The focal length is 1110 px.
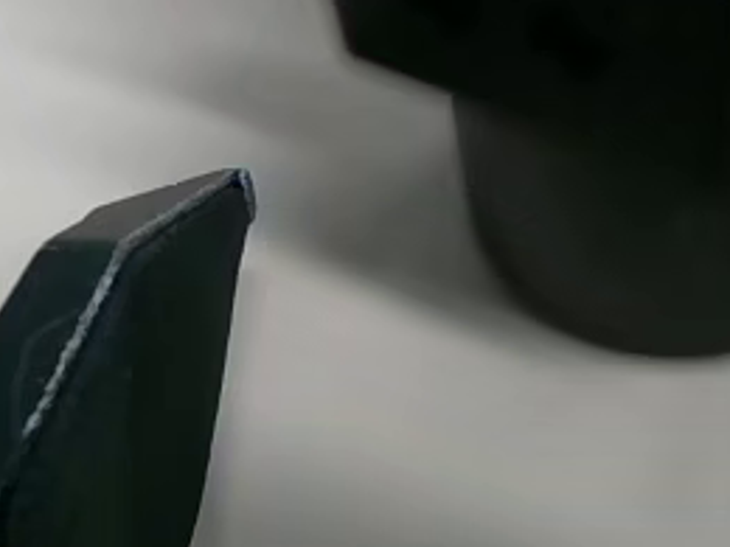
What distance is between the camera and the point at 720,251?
9.2cm

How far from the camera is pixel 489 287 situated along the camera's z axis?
113mm

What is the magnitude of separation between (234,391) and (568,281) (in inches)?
1.33

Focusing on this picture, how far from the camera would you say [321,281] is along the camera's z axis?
4.60 inches

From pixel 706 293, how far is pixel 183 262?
0.147ft

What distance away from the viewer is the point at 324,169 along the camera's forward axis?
0.125m

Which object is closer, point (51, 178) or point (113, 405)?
point (113, 405)

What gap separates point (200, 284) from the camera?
0.089 meters

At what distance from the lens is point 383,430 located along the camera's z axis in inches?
4.18

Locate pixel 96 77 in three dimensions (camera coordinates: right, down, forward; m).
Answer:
(-0.032, -0.024, 0.138)

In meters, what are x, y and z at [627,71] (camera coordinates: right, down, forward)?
(0.016, -0.013, 0.067)

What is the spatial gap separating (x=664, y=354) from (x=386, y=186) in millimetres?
35

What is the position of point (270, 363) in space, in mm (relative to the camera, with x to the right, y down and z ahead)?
(-9, 8, 112)

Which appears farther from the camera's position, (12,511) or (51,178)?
(51,178)

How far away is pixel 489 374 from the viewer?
0.353ft

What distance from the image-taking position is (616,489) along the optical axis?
99mm

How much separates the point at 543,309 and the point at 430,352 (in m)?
0.012

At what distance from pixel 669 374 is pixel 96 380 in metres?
0.056

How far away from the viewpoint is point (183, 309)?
0.085 metres
